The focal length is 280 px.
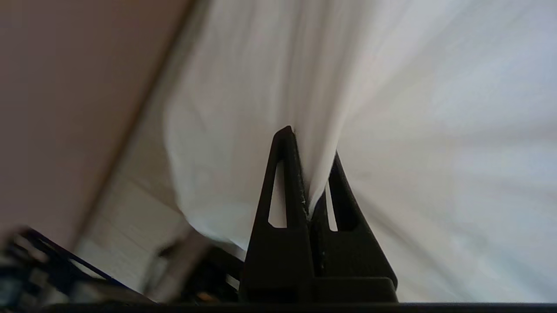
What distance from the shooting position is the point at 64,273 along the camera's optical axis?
1.586 feet

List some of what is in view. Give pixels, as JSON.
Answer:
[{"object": "duvet", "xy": [313, 144]}]

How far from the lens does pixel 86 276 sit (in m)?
0.491

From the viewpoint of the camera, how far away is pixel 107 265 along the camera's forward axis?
4.033ft

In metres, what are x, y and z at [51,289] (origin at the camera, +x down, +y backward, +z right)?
(0.224, -0.474, -0.392)

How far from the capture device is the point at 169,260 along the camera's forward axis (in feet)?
2.527

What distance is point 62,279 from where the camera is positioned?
18.91 inches

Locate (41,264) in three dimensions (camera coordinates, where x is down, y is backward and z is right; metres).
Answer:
(0.184, -0.483, -0.417)

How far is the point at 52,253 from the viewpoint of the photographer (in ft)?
1.615

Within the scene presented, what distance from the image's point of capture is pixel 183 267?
0.738m

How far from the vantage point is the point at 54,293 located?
47.2 centimetres
